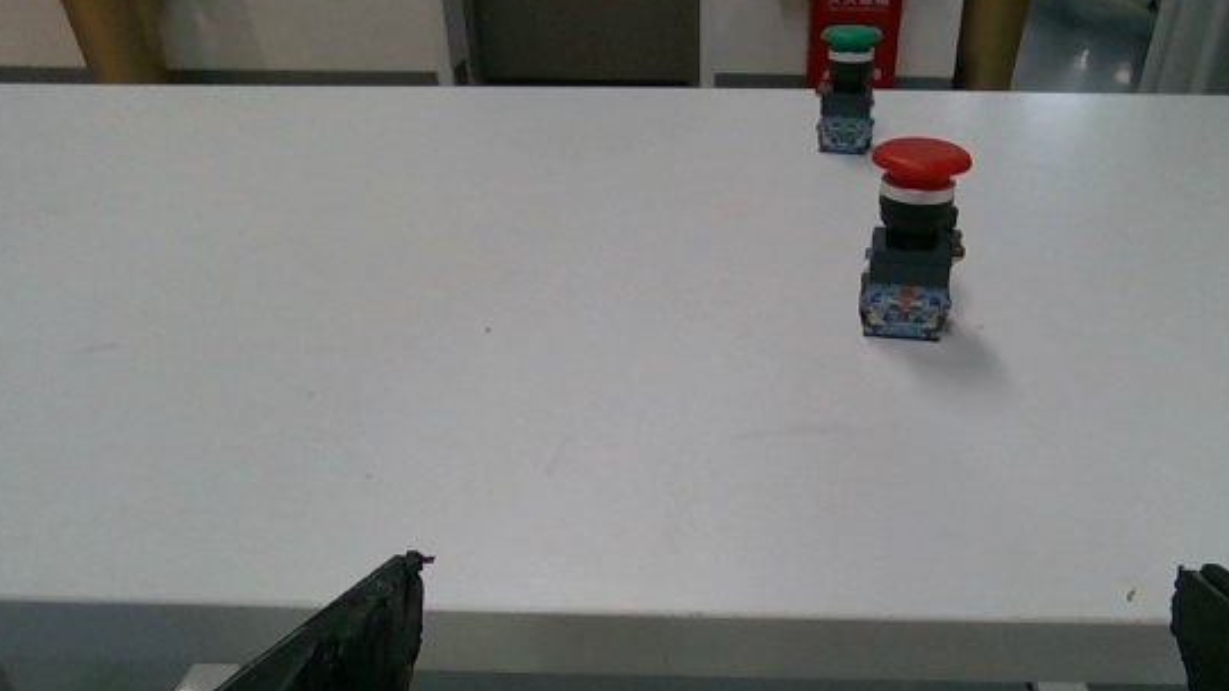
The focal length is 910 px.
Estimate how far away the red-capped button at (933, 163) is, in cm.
34.2
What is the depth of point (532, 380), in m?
0.35
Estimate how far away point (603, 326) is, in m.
0.39
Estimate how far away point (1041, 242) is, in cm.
46.5
